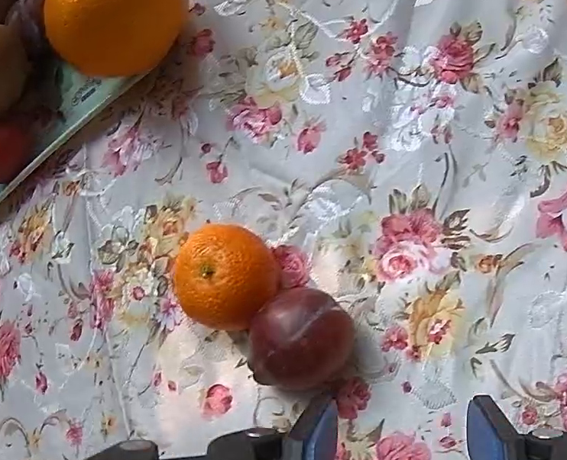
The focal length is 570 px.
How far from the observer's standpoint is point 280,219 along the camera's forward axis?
9.06 inches

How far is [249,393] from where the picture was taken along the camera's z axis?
219mm

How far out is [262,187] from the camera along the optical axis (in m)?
0.24

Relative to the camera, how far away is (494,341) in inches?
7.61

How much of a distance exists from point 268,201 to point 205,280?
0.05 m

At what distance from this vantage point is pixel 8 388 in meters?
0.26

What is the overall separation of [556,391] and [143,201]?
0.19 meters

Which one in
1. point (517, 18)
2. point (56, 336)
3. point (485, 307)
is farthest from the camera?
point (56, 336)

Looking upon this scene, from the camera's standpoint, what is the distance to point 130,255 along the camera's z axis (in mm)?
251

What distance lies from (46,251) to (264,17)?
0.15 metres

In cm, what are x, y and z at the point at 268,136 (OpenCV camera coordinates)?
(-0.7, -3.9, 23.9)

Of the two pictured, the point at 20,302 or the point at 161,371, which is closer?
the point at 161,371

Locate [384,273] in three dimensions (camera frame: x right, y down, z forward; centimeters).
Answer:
(3.8, 1.6, 21.2)

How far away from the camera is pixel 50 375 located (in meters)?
0.25

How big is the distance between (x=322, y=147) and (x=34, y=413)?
18.5cm

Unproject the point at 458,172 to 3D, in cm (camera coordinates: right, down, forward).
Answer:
(6.6, -2.2, 21.0)

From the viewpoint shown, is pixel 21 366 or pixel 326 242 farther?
pixel 21 366

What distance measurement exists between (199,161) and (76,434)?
0.446 feet

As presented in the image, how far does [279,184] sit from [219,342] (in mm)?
68

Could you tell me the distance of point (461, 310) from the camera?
19.9 cm

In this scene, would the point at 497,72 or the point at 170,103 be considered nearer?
the point at 497,72

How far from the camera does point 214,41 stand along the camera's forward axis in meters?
0.26

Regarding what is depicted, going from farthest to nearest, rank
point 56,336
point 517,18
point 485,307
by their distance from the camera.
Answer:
point 56,336
point 517,18
point 485,307
